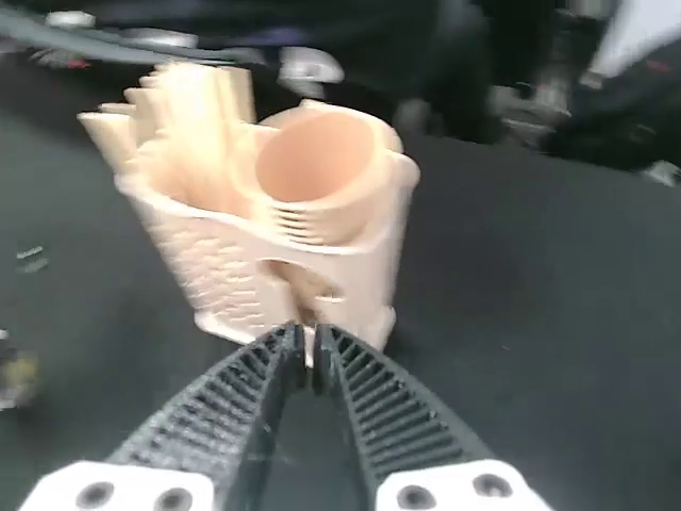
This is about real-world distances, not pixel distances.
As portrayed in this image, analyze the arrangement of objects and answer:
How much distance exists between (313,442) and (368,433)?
0.806 feet

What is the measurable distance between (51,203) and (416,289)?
0.347 m

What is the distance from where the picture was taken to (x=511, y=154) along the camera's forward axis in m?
0.438

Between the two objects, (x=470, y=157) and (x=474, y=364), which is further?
(x=470, y=157)

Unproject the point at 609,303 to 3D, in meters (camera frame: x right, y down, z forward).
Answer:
(0.199, 0.040, 0.352)

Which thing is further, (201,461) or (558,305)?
(558,305)

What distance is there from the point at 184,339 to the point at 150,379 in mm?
36

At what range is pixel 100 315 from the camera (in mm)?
385

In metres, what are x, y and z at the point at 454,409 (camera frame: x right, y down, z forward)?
(0.080, 0.107, 0.321)

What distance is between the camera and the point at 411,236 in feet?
1.309

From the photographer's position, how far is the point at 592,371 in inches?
12.85

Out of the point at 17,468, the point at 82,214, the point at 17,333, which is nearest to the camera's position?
the point at 17,468

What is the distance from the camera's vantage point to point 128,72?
556 millimetres

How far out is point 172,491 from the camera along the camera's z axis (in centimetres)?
7.4

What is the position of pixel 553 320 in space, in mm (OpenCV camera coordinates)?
(158, 52, 348)

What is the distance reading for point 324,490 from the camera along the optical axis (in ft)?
0.986

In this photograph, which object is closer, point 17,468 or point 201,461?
point 201,461

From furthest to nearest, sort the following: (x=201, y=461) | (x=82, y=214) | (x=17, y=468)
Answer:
(x=82, y=214), (x=17, y=468), (x=201, y=461)

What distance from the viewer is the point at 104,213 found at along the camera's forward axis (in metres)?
0.444

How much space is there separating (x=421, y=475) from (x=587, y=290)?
33.2 centimetres

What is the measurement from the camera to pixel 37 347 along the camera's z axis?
375mm

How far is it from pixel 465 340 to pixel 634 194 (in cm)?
19.9

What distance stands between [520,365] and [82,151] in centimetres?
45.1
